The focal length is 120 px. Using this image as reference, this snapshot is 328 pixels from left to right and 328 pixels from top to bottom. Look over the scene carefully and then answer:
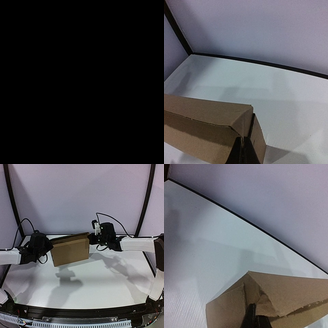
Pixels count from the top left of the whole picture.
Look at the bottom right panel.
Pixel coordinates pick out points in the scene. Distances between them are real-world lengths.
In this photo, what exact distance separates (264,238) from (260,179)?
0.721ft

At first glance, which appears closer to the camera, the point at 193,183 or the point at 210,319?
the point at 210,319

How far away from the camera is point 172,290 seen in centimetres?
20.3

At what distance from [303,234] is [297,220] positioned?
0.085 m

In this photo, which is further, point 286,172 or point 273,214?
point 273,214

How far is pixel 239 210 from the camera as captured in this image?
483mm

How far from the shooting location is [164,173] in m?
0.343

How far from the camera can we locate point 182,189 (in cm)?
36.4

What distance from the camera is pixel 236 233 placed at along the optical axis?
38.1 cm

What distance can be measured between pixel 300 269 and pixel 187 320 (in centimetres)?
44.3

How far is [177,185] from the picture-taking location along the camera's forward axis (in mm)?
361

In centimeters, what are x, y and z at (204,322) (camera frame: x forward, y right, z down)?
(20.0, -8.9, 16.1)

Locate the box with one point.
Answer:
(291, 295)

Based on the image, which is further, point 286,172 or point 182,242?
point 286,172

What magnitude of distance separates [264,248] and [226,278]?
0.596ft

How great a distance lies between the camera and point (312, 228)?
0.458 m

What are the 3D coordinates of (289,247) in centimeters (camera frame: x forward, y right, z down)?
(56.4, 21.9, 0.6)

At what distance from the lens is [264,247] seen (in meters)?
0.408
